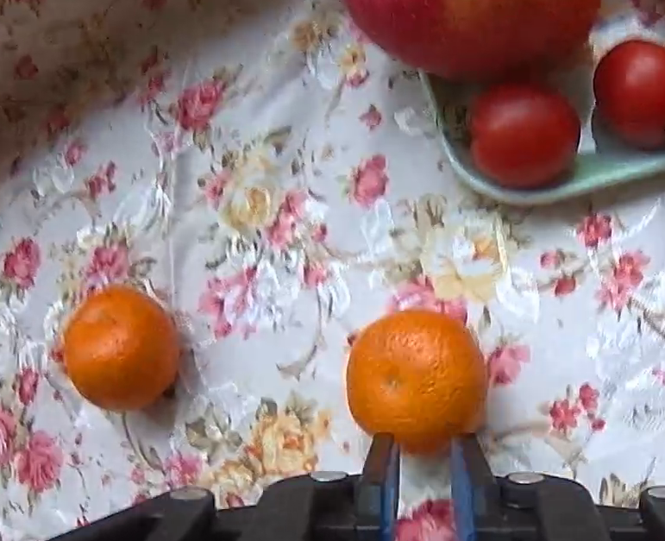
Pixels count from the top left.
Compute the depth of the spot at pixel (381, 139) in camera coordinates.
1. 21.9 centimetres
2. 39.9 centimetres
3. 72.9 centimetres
1. 21.9 centimetres

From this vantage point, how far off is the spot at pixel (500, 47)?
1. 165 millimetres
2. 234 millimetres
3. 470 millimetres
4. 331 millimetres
1. 165 millimetres

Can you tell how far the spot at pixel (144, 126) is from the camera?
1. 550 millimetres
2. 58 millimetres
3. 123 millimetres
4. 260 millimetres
4. 260 millimetres

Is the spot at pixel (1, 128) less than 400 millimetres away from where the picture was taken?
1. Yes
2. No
1. Yes

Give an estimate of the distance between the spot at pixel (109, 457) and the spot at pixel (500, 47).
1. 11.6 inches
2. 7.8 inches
2. 7.8 inches

